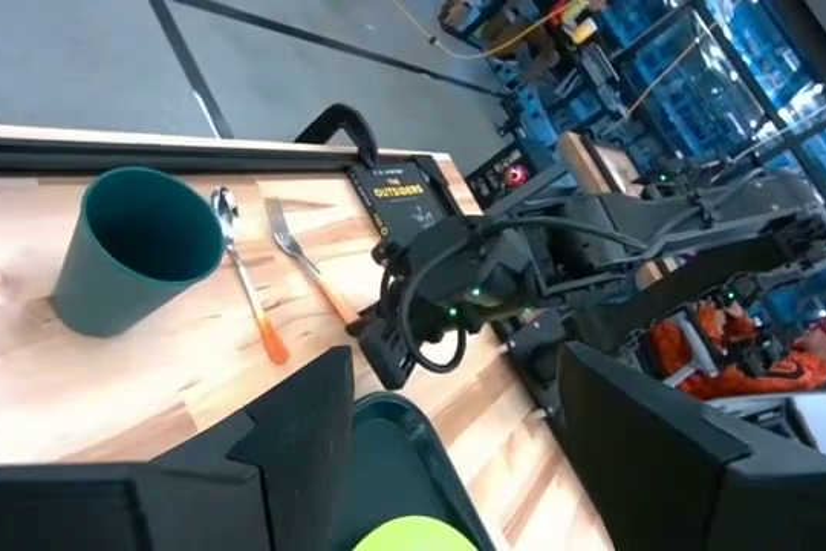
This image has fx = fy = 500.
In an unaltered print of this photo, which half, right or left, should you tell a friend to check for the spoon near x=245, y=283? left
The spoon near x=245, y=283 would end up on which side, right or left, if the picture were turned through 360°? left
